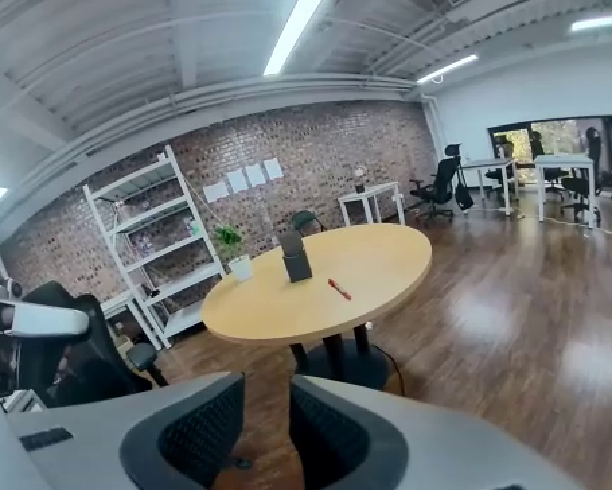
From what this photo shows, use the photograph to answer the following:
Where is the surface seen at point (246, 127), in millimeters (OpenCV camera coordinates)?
(-756, -1651, 2577)

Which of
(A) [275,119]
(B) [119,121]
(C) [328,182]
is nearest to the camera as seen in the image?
(B) [119,121]

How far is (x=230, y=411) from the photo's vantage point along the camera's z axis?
70mm

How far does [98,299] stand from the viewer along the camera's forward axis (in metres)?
1.77

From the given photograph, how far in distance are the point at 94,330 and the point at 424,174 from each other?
5.58 meters

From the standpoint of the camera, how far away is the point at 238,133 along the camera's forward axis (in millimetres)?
2529

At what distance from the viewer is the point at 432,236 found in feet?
8.60

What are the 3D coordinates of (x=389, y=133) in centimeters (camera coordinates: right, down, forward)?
(168.1, -220.5, 382.0)

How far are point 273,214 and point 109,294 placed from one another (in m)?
2.52

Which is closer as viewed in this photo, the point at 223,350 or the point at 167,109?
the point at 223,350

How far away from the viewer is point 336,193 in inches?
128.12

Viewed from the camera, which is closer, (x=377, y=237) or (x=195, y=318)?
(x=377, y=237)

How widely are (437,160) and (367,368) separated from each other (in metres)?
5.41

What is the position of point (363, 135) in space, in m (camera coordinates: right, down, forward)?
(1.067, -1.967, 3.514)

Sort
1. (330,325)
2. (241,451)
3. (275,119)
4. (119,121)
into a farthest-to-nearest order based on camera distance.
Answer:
(275,119) > (119,121) > (241,451) > (330,325)

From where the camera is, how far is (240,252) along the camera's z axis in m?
2.62

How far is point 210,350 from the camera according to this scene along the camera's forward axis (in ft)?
5.04

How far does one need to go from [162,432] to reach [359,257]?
0.74 meters

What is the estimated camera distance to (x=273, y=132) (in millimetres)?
2752

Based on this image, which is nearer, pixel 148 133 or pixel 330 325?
pixel 330 325

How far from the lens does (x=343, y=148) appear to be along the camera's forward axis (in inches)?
130.15

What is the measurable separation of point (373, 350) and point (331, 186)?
2597 millimetres

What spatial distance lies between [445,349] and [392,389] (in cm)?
40.9
